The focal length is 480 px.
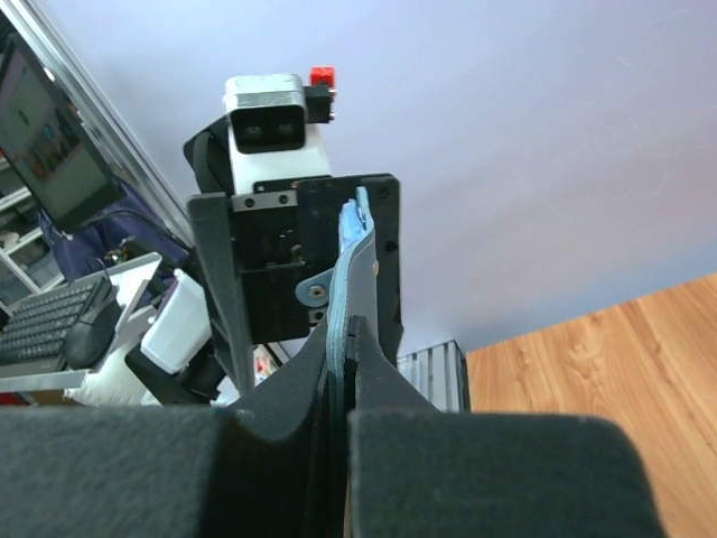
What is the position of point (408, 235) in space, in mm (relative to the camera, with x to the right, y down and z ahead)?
(78, -51, 746)

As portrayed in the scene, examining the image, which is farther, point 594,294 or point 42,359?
point 594,294

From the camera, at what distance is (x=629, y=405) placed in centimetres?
56.5

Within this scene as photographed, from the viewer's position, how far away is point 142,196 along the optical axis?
74.3 centimetres

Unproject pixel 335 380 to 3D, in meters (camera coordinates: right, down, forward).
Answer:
(-0.005, 0.022, 0.096)

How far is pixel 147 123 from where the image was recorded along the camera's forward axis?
706 mm

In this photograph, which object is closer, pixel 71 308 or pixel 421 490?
pixel 421 490

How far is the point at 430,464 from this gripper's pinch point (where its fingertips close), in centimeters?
11.8

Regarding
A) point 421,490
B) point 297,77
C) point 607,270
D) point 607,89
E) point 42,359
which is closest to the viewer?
point 421,490

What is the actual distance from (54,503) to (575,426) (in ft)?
0.11

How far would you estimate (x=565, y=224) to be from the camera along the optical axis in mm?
701

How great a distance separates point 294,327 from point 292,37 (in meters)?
0.47

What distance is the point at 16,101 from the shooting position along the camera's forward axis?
2.044 ft

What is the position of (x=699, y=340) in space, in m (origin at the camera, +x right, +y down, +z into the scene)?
(0.426, 0.089, 0.589)

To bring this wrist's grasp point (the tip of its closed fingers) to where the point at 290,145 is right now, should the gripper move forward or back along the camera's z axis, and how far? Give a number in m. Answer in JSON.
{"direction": "forward", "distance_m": 0.131}

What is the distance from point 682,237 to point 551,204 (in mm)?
196

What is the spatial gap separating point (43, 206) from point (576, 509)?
919 mm

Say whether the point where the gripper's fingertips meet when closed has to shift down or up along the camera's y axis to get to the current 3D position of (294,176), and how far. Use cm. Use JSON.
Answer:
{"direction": "up", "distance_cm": 7.3}

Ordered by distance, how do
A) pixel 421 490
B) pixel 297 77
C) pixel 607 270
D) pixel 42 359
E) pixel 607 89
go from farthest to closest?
pixel 607 270 → pixel 42 359 → pixel 607 89 → pixel 297 77 → pixel 421 490

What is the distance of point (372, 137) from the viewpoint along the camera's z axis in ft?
2.23

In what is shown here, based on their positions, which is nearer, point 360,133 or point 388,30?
point 388,30

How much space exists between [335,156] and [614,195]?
0.40 m

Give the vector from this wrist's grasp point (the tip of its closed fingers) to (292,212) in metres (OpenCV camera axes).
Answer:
(-0.034, -0.051, 0.129)

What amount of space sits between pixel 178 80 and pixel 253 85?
0.48 metres

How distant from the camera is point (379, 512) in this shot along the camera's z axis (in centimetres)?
3.0

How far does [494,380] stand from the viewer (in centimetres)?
70.9

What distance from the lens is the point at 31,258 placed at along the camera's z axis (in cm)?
388.9
